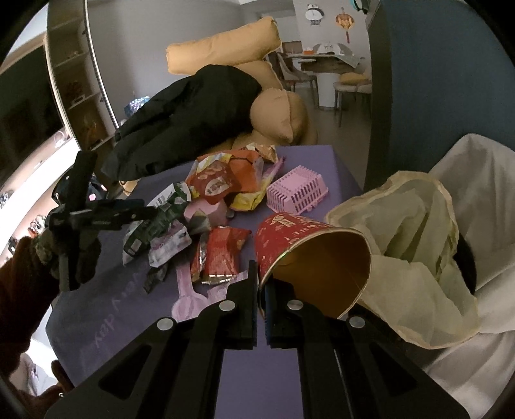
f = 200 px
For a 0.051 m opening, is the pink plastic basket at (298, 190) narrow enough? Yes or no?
No.
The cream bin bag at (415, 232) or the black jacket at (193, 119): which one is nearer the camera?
The cream bin bag.
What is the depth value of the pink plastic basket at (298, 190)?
25.7 cm.
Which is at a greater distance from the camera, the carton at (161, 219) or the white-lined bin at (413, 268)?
The carton.
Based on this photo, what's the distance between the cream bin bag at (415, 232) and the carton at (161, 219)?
37.4 cm.
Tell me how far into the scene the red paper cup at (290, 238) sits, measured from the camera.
9.7 cm.
